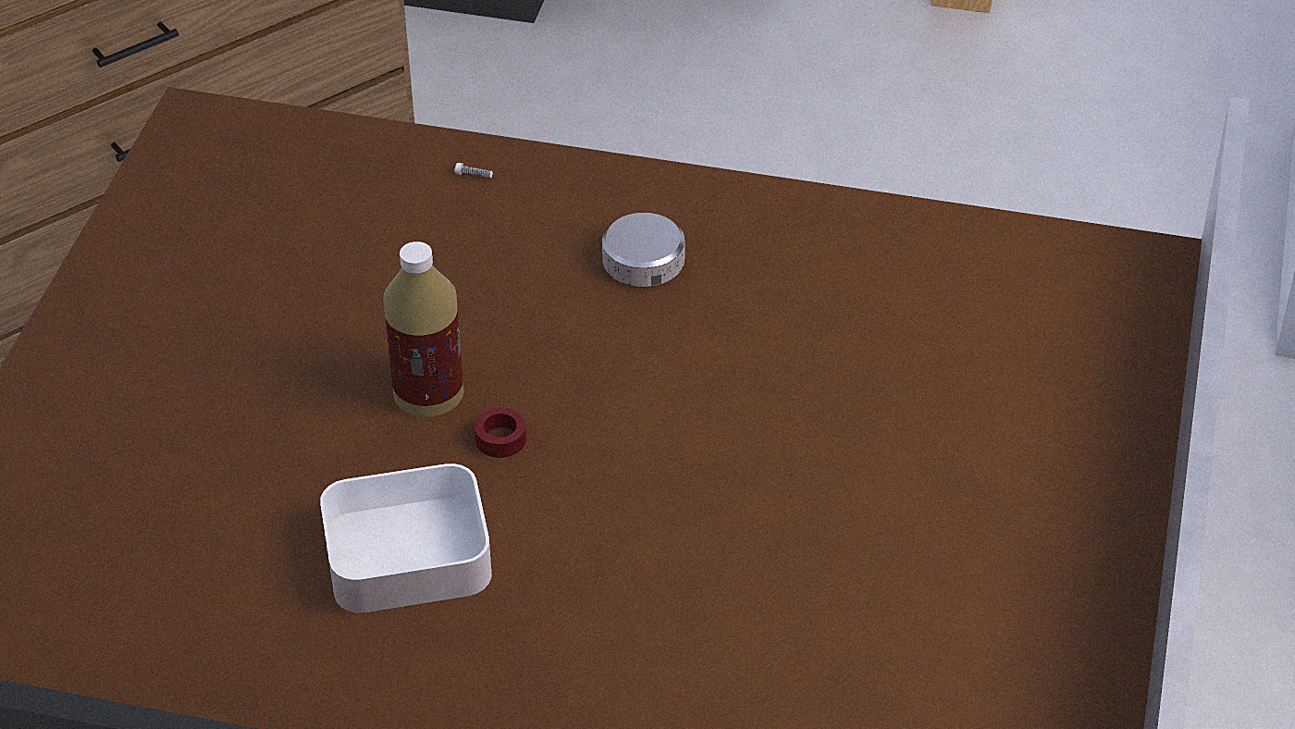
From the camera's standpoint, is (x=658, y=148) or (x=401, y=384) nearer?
(x=401, y=384)

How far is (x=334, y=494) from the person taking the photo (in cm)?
233.5

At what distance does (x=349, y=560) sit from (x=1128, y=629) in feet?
2.327

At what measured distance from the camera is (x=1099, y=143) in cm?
418.9

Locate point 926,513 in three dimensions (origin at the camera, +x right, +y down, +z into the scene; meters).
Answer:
(0.261, 0.140, 2.360)

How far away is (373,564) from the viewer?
2.315 meters

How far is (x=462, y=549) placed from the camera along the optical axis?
2.328m

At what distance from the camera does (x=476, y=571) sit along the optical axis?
2.273 meters

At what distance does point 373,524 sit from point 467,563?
133 millimetres

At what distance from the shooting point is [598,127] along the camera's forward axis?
4.227m

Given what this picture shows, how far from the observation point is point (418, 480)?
2.350 meters

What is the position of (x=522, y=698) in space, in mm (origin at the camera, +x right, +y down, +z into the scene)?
(-110, 292, 2207)

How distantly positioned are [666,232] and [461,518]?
1.362 ft

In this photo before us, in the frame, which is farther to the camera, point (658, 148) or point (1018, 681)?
point (658, 148)

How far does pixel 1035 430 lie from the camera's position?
2437 millimetres

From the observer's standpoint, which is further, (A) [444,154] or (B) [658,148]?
(B) [658,148]

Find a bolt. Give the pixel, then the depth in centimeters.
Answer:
[472,170], 270.7 centimeters

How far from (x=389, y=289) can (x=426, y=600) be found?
0.997ft

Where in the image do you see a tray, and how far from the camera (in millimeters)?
(406,537), 2338 millimeters
